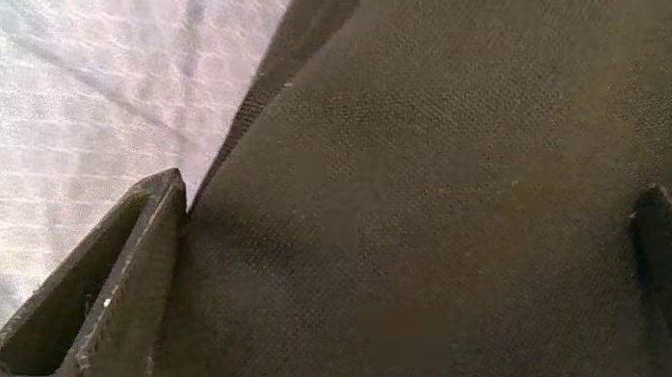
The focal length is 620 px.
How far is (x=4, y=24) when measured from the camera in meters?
0.161

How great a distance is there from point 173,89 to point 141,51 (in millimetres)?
13

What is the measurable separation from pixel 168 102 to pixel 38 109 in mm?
33

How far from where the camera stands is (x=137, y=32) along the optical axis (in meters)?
0.165

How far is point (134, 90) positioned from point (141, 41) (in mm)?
13

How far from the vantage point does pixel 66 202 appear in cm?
16.4

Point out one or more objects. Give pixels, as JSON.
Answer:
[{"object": "garment", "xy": [510, 68]}]

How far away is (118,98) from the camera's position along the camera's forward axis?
0.540ft

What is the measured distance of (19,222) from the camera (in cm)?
16.3

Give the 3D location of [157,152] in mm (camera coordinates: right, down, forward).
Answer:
(-47, -9, 166)

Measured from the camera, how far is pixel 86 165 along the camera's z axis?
0.164 meters

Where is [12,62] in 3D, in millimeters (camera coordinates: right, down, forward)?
(-82, -32, 162)

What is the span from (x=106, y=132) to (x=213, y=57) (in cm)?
3.4

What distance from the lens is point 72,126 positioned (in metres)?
0.164

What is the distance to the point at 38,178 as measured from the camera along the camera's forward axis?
163 mm
